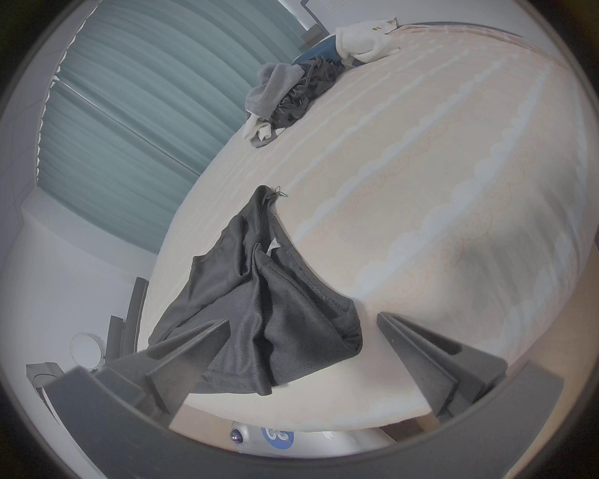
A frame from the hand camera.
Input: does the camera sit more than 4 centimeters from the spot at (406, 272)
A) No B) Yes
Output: B
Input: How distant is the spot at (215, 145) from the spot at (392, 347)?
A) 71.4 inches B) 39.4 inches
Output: A
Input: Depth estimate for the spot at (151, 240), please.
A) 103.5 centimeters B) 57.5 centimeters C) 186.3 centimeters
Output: C
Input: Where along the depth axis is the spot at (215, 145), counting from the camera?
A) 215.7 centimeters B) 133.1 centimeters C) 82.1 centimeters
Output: B
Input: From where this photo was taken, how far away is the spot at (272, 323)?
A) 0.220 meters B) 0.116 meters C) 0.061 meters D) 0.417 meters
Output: B
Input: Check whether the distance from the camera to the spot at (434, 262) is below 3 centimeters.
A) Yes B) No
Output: B
